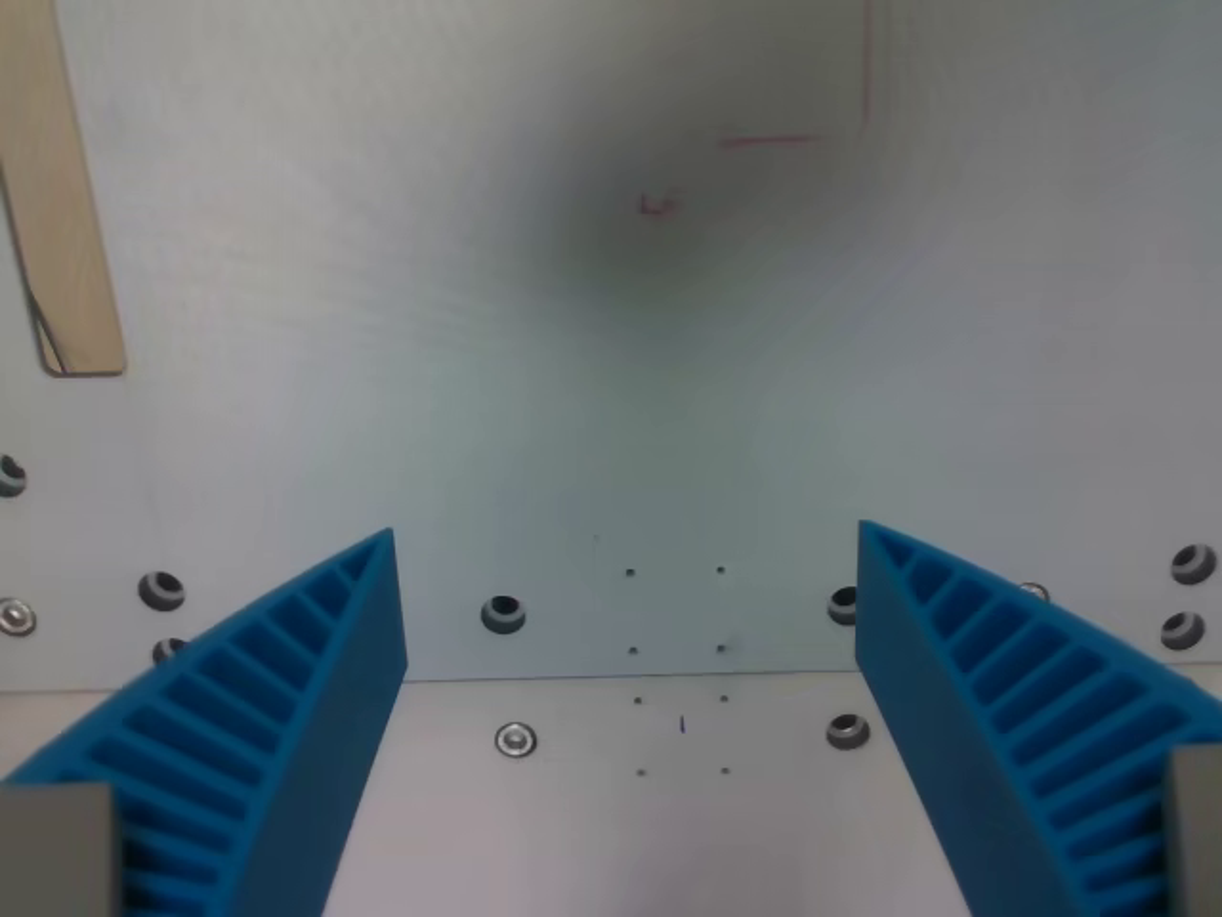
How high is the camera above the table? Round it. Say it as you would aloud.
Forty-one centimetres.
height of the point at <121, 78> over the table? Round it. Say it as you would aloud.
Zero centimetres.
